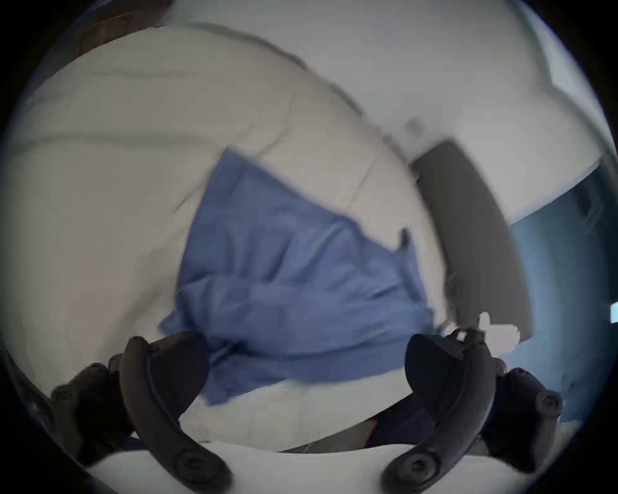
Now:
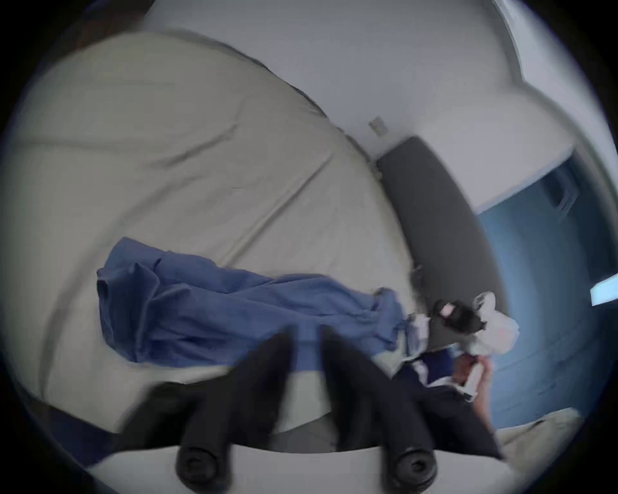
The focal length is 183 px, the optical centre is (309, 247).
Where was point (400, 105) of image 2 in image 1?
[436, 107]
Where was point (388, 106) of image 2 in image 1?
[424, 108]
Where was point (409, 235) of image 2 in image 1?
[444, 241]
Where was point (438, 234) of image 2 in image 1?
[472, 242]
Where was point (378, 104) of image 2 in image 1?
[414, 106]
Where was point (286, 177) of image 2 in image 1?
[340, 188]
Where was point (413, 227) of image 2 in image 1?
[448, 233]
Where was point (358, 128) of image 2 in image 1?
[396, 129]
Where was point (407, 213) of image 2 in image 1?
[443, 219]
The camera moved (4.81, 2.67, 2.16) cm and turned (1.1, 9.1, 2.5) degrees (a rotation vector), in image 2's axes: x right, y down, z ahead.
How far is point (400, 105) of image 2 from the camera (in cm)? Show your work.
Match in image 1: (436, 107)
Lens distortion: too large to triangulate
Estimated depth ≈ 100.7 cm
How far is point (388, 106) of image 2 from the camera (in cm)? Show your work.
Match in image 1: (424, 108)
Lens distortion: too large to triangulate
Estimated depth ≈ 103.2 cm
